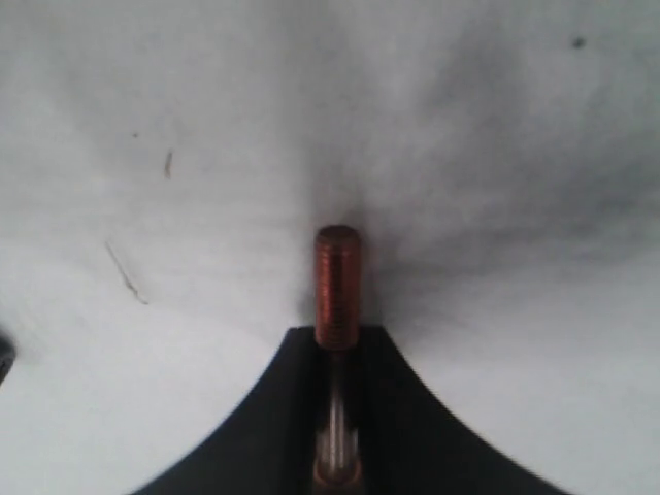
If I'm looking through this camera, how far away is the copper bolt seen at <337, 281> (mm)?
101
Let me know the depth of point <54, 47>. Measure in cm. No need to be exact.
9
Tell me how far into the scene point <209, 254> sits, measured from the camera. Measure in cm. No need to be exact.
12
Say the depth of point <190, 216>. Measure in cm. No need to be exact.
11
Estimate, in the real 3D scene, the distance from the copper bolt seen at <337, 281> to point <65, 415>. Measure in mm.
149
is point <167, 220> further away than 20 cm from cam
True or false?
false
